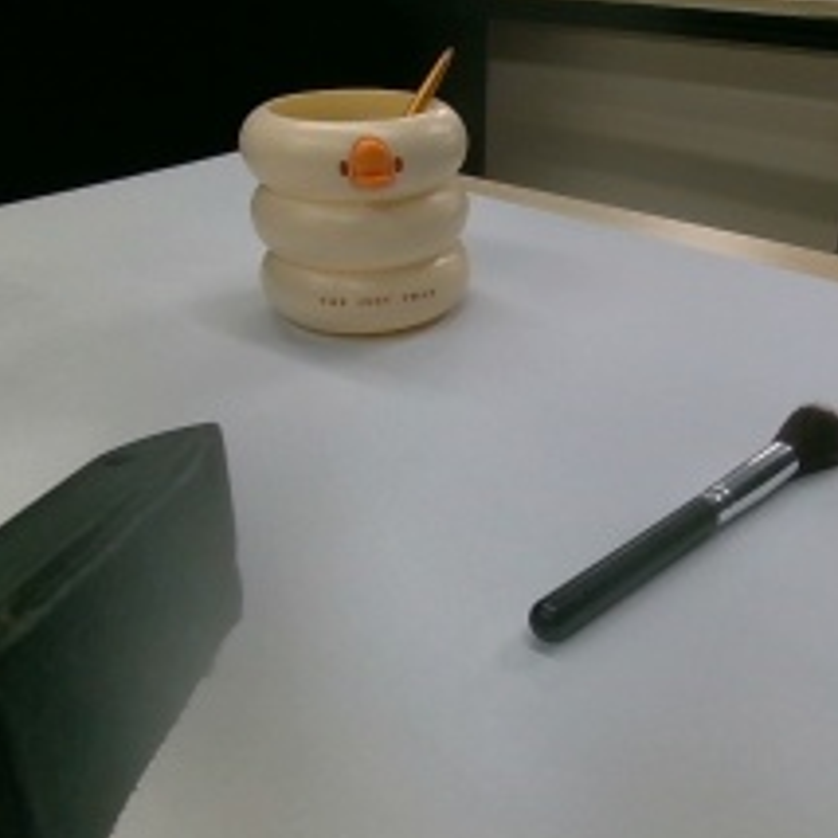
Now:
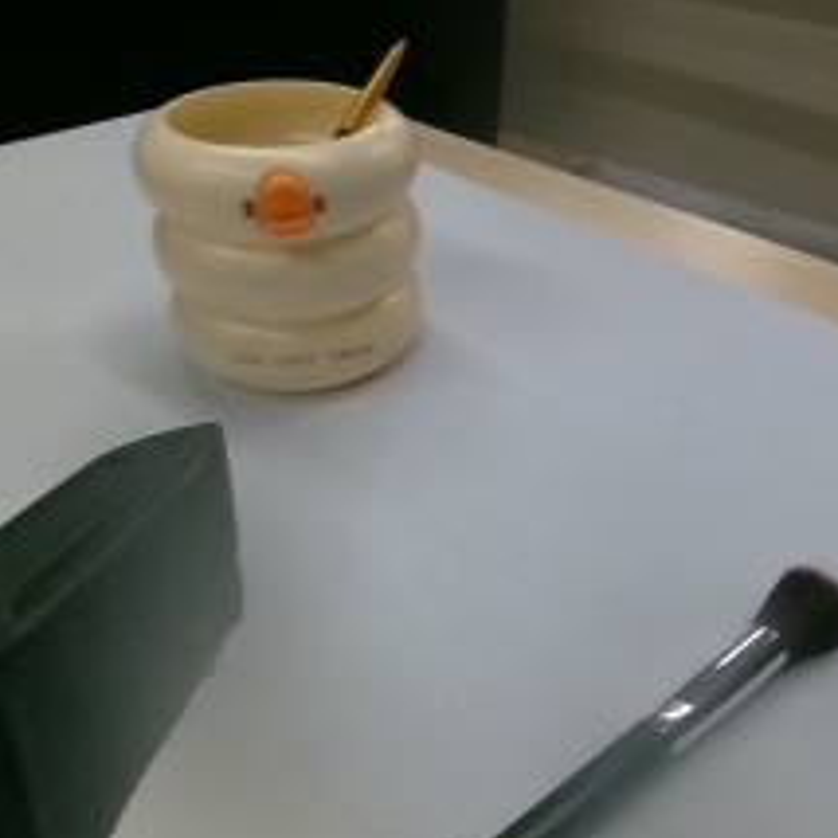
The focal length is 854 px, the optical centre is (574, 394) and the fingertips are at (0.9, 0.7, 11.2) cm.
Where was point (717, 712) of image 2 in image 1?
[748, 497]
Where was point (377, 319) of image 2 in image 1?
[435, 274]
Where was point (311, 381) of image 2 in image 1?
[385, 322]
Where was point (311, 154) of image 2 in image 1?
[386, 129]
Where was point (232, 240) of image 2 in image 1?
[324, 199]
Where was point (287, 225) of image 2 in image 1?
[374, 180]
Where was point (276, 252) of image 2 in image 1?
[360, 208]
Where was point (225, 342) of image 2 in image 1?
[314, 290]
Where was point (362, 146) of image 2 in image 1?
[424, 125]
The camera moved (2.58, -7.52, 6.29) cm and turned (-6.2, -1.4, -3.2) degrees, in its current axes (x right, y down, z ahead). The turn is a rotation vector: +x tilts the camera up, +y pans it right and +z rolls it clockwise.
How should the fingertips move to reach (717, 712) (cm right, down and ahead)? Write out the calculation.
In image 1: (748, 497)
Lens distortion: small
With the camera's turn undone = (748, 497) rotated by (6.2, 1.4, 3.2) degrees = (765, 415)
Parallax in y = 415 - 712 = -297 px
Pixels from centre = 415 - 394 = 21 px
Depth = (focal length * move down - pixels from centre * move ahead) / parallax = (854 * (-7.52) - 21 * 6.29) / (-297) = (-6422.08 - 132.09) / (-297) = -6554.17 / (-297) = 22.1 cm
Right of the camera = (x - centre x) * depth / focal length = (717 - 574) * 22.1 / 854 = 3.7 cm
Down from the camera = (y - centre y) * depth / focal length = (712 - 394) * 22.1 / 854 = 8.2 cm
From the fingertips = (right, down, depth) - fingertips = (3.7, 8.2, 22.1) - (0.9, 0.7, 11.2) = (2.8, 7.5, 10.9) cm
If I closed now, would that point be between the fingertips? no
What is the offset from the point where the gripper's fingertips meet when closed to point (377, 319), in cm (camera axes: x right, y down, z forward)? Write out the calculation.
In image 1: (435, 274)
Lens distortion: small
With the camera's turn undone = (435, 274) rotated by (6.2, 1.4, 3.2) degrees = (463, 171)
Parallax in y = 171 - 319 = -148 px
Pixels from centre = 171 - 394 = -223 px
Depth = (focal length * move down - pixels from centre * move ahead) / parallax = (854 * (-7.52) - (-223) * 6.29) / (-148) = (-6422.08 - (-1402.67)) / (-148) = -5019.41 / (-148) = 33.9 cm
Right of the camera = (x - centre x) * depth / focal length = (377 - 574) * 33.9 / 854 = -7.8 cm
Down from the camera = (y - centre y) * depth / focal length = (319 - 394) * 33.9 / 854 = -3.0 cm
From the fingertips = (right, down, depth) - fingertips = (-7.8, -3.0, 33.9) - (0.9, 0.7, 11.2) = (-8.7, -3.7, 22.7) cm
If I closed now, would that point be between the fingertips? no
